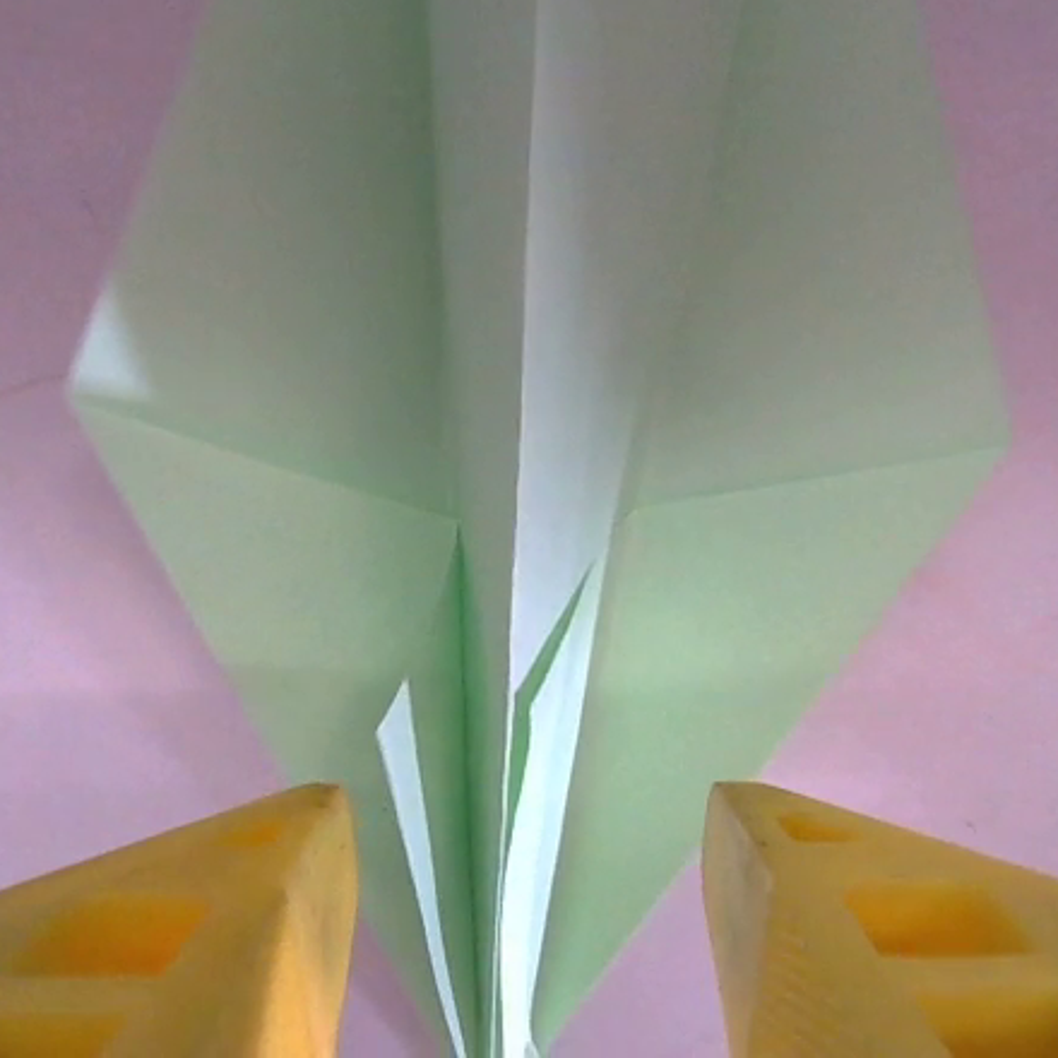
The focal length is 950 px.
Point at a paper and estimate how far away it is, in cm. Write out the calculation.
Pixel: (537, 390)
Opposite edges: (116, 480), (979, 480)
Size in pixels = 979 − 116 = 863 px
Physical size ≈ 13.1 cm
Distance from the camera = focal length × physical size ÷ size in pixels = 950 × 13.1 ÷ 863 = 14.4 cm
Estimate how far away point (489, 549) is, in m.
0.141
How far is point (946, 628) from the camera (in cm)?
14.8
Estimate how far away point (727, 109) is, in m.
0.135
